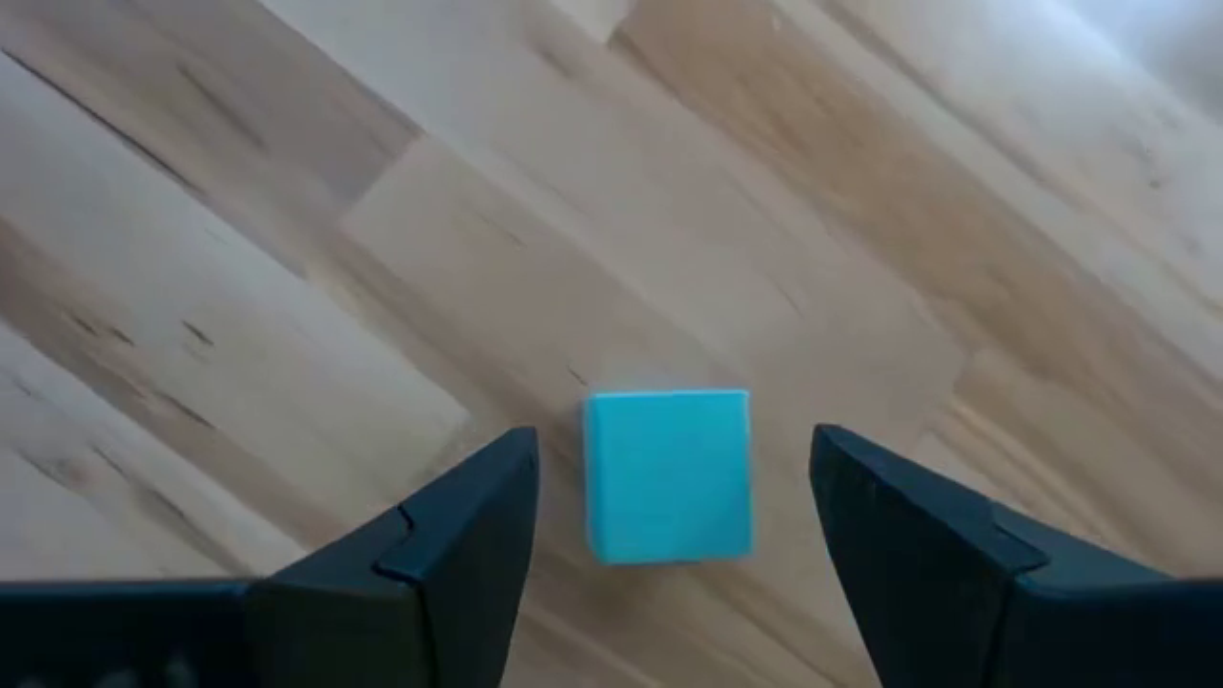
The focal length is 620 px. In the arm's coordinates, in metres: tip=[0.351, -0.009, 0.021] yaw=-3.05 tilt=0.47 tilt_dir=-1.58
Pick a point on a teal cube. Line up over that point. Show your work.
Teal cube: pixel (665, 474)
Spot straight below the gripper: (680, 449)
Error right in the image ~ -0.003 m
Error up in the image ~ -0.005 m
Image right, in the arm's axes = (cos(yaw), sin(yaw)) = (cos(-3.05), sin(-3.05)) = (-0.996, -0.091)
Image up, in the arm's axes = (-sin(yaw), cos(yaw)) = (0.091, -0.996)
Move = error right * image right + error up * image up = -0.003 * (-0.996, -0.091) + (-0.005) * (0.091, -0.996) = (0.003, 0.005) m
New position = tip + move = (0.351, -0.009) + (0.003, 0.005) = (0.354, -0.004) m
Length of the move = sqrt(0.003**2 + 0.005**2) = 0.006 m
Already lined up (within 0.02 m)? 0.006 < 0.02, so yes
